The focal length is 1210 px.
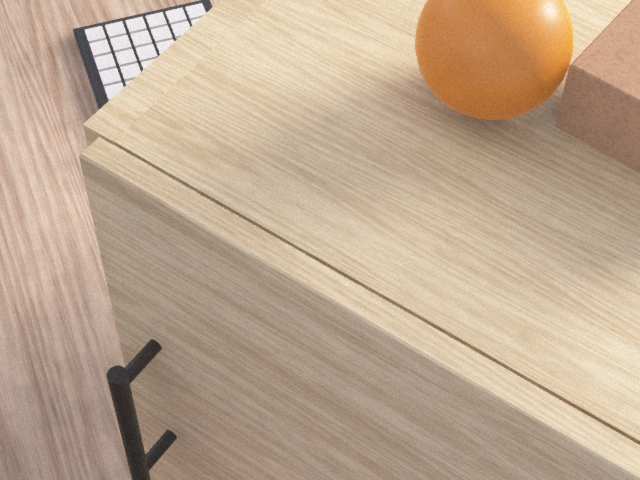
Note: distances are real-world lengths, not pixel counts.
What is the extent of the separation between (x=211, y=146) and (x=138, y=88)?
51 mm

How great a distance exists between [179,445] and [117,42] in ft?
1.580

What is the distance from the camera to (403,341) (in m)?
0.488

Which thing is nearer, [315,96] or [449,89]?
[449,89]

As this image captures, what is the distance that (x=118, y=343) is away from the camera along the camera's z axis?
3.014 feet

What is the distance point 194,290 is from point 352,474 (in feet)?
0.412

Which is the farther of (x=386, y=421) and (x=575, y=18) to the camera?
(x=575, y=18)

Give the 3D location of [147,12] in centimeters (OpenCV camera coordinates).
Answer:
(-16.0, -21.1, 111.9)

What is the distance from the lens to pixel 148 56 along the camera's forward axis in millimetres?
1080

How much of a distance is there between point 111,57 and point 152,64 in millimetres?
517

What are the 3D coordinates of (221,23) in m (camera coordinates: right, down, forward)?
(-0.049, -0.107, 0.596)

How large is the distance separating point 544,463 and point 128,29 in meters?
0.728

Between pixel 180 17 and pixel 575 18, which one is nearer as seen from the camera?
pixel 575 18

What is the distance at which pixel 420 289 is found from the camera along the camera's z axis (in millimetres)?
503

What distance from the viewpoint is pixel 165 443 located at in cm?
71.6

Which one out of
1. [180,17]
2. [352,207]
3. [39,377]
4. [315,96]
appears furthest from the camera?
[180,17]

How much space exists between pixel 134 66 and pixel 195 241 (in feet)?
1.871

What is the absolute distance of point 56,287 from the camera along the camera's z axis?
94.9 centimetres

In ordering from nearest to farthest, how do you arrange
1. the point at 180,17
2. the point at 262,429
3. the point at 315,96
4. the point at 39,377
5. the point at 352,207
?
the point at 352,207, the point at 315,96, the point at 262,429, the point at 39,377, the point at 180,17

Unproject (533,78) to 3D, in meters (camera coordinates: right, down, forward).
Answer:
(0.092, -0.070, 0.520)

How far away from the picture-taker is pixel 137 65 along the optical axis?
1073 millimetres

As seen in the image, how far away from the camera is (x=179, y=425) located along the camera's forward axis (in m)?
0.705

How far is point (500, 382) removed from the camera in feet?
1.563
